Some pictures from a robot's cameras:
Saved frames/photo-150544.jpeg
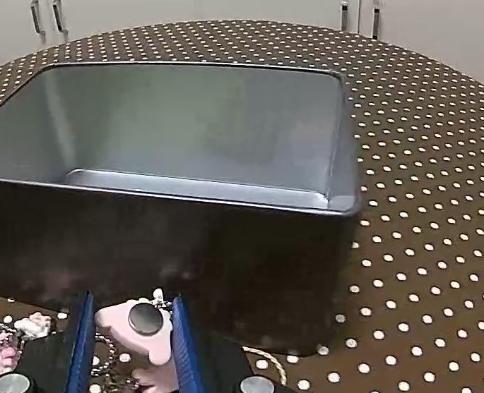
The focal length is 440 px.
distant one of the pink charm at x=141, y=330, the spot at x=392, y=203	spot at x=392, y=203
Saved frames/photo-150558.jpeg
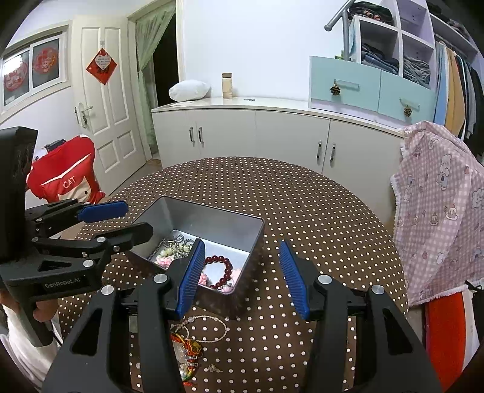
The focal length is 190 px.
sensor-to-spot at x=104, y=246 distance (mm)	99
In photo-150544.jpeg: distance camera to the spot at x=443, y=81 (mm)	336
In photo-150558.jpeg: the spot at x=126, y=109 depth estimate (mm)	1655
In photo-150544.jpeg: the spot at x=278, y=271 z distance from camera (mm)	125
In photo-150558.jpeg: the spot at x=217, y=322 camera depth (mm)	161
